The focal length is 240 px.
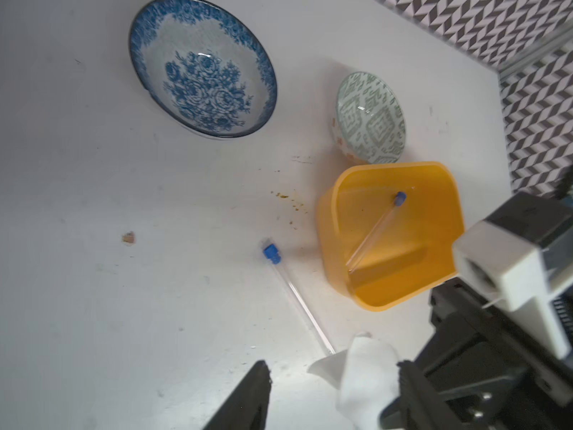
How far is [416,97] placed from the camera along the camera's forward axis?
458 millimetres

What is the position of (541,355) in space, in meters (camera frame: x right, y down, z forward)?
(0.144, 0.074, 0.113)

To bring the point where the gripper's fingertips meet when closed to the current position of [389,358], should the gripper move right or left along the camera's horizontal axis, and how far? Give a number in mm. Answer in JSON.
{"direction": "right", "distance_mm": 52}

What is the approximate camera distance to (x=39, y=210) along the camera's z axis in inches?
9.10

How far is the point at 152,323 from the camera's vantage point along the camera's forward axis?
246 mm

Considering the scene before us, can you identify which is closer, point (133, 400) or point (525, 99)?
point (133, 400)

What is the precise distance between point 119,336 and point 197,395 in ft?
0.301

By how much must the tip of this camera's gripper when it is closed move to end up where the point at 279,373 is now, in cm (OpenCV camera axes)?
(-2.0, 12.3, 19.1)

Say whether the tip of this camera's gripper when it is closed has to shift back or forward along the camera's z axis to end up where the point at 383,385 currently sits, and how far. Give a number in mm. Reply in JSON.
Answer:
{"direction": "forward", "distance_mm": 42}

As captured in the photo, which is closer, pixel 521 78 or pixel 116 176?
pixel 116 176

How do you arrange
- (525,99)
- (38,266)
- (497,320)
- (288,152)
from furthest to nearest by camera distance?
(525,99) → (288,152) → (38,266) → (497,320)

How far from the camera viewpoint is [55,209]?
0.770 ft

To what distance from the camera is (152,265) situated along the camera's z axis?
25.3 cm

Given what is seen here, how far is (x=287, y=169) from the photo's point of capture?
0.324 m

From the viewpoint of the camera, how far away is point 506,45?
54.3cm

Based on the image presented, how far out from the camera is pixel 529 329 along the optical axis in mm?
116

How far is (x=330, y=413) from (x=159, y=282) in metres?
0.260

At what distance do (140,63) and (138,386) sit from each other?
266 mm

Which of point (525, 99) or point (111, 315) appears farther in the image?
point (525, 99)

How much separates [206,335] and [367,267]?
23.2 cm

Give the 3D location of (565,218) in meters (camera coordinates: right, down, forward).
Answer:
(0.119, 0.001, 0.087)

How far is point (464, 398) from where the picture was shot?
13.1 cm

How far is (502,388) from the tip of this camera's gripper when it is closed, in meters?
0.116

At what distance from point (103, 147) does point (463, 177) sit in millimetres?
609

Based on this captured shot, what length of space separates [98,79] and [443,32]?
25.06 inches

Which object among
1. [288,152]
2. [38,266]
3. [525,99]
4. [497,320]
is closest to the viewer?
[497,320]

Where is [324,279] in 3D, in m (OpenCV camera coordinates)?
(0.056, 0.084, 0.323)
